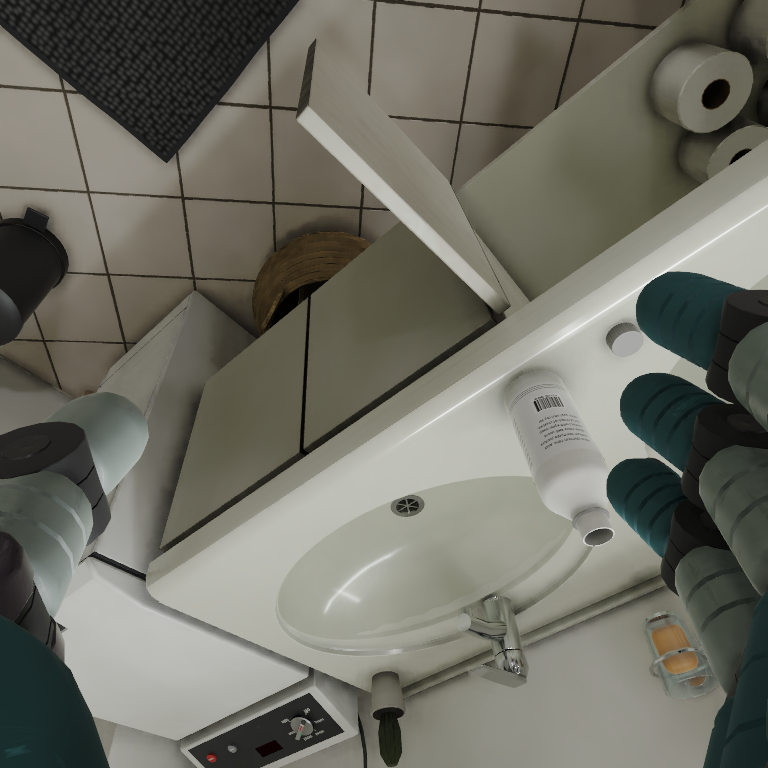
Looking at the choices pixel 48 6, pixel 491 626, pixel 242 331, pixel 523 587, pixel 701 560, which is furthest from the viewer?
pixel 242 331

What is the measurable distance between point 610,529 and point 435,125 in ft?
3.558

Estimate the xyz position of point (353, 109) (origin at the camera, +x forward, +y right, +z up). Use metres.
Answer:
(0.692, -0.038, 0.342)

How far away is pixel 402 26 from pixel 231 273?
2.330 ft

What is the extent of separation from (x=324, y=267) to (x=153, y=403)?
46.9 centimetres

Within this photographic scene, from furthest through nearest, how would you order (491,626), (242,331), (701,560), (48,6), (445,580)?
(242,331)
(48,6)
(445,580)
(491,626)
(701,560)

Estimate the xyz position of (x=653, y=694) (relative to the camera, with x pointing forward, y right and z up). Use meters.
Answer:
(0.833, 0.405, -0.466)

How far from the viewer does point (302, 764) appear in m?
1.173

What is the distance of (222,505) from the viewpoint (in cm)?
84.7

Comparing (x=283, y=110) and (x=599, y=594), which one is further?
(x=283, y=110)

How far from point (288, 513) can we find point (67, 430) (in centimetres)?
59.6

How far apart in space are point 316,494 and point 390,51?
0.977 m

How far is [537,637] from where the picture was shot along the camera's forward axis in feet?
3.243

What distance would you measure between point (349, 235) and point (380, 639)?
34.69 inches

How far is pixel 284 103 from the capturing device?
123.3 cm

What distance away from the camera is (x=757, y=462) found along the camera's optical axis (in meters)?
0.146

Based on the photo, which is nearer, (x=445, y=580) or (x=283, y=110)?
(x=445, y=580)

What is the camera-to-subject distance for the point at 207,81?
1180mm

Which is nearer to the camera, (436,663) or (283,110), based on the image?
(436,663)

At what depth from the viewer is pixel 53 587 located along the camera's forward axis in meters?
0.134

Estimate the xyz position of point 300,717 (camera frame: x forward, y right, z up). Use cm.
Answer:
(106.6, -16.0, -64.1)

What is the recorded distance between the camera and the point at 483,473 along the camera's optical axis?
0.724m

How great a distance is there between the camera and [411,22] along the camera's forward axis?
1.156 metres
